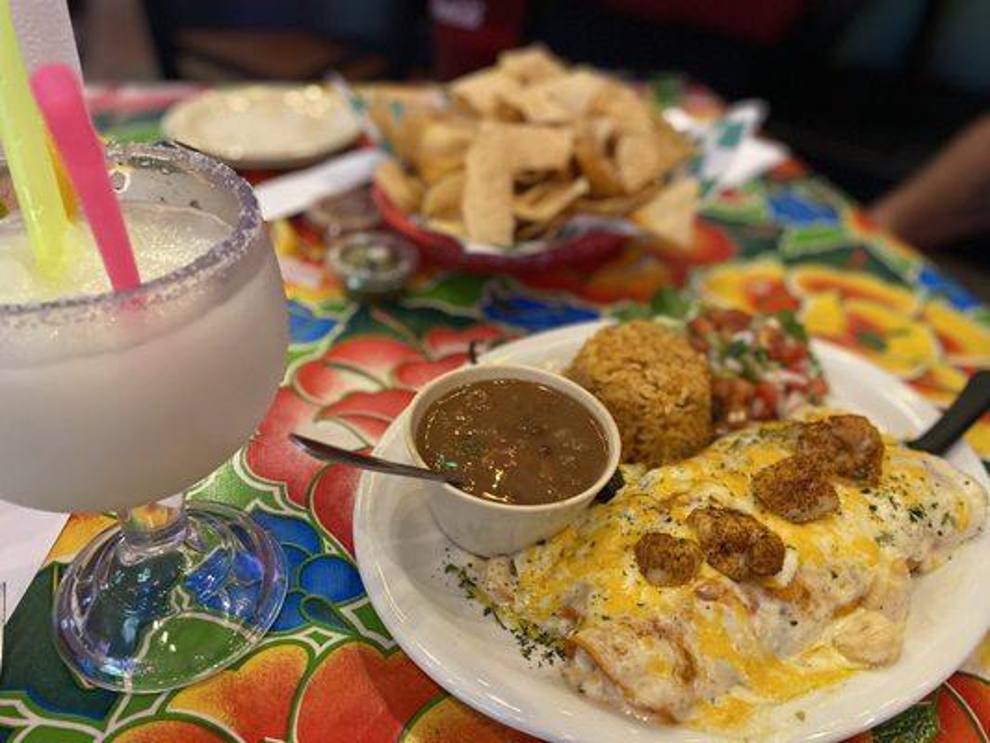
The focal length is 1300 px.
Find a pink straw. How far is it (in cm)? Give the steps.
Location: (86, 169)
Endpoints: (49, 65), (130, 288)
Size in pixels = sqrt((130 - 49)^2 + (288 - 65)^2) = 237 px
Real size ≈ 8.3 cm
Distance from the camera = focal length * real size / size in pixels = 1300 * 8.3 / 237 = 45.5 cm
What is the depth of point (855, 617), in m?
0.58
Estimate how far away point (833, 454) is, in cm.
62.3
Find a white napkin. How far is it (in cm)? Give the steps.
Location: (316, 182)
Endpoints: (259, 205), (383, 156)
Size in pixels = sqrt((383 - 259)^2 + (205 - 156)^2) = 133 px
Real size ≈ 9.4 cm
Distance from the camera = focal length * real size / size in pixels = 1300 * 9.4 / 133 = 91.9 cm
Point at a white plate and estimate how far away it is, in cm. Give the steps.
Location: (264, 125)
Endpoints: (162, 125), (359, 125)
Size in pixels = 359 - 162 = 197 px
Real size ≈ 14.6 cm
Distance from the camera = focal length * real size / size in pixels = 1300 * 14.6 / 197 = 96.3 cm
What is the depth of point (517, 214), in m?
0.81
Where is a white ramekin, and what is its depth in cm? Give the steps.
Location: (493, 515)
Endpoints: (481, 556), (535, 368)
Size in pixels = sqrt((535 - 481)^2 + (556 - 368)^2) = 196 px
Real size ≈ 8.8 cm
Distance from the camera = focal length * real size / size in pixels = 1300 * 8.8 / 196 = 58.4 cm
